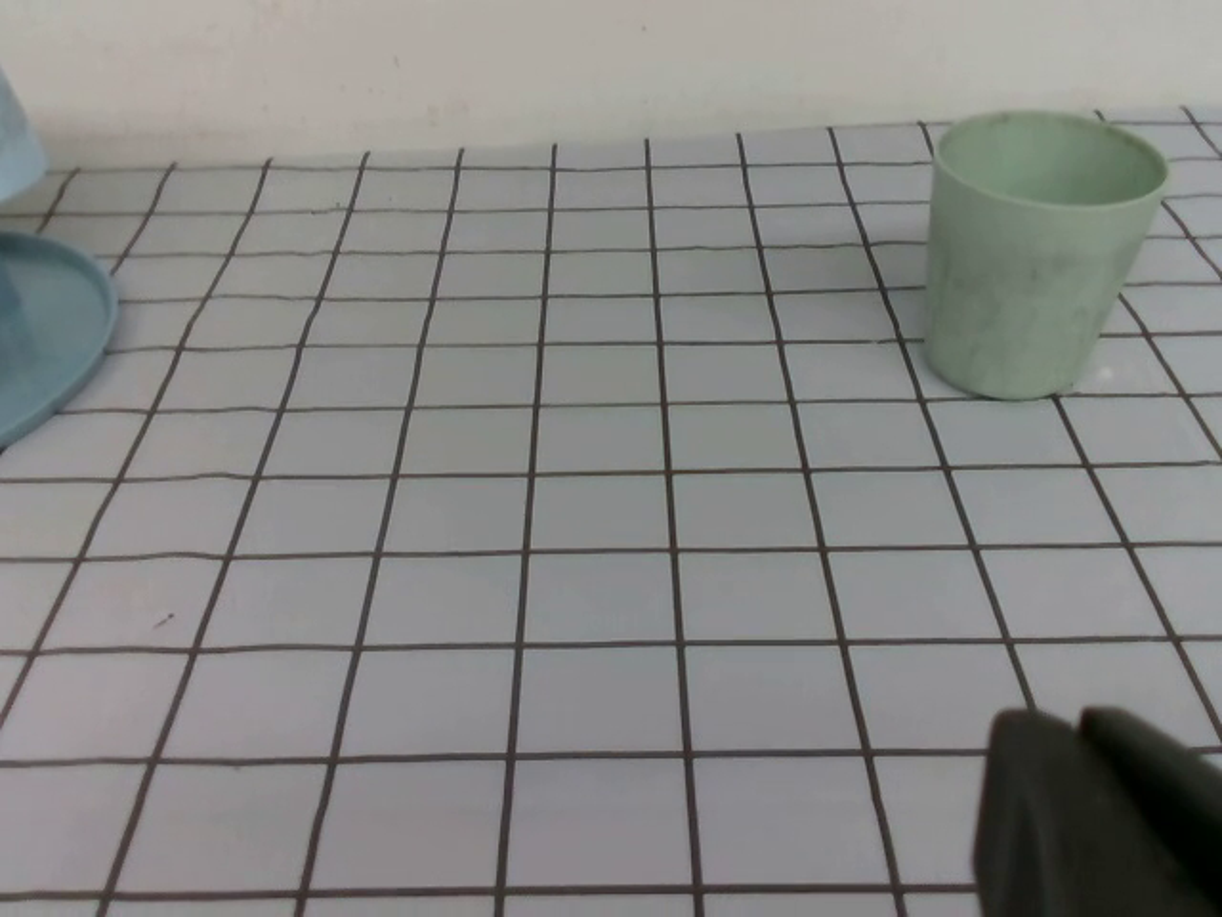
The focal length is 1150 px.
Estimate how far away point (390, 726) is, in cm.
30.6
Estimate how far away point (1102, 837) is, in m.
0.089
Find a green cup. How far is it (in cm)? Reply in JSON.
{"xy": [1039, 249], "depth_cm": 36.4}
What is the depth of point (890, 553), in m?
0.354
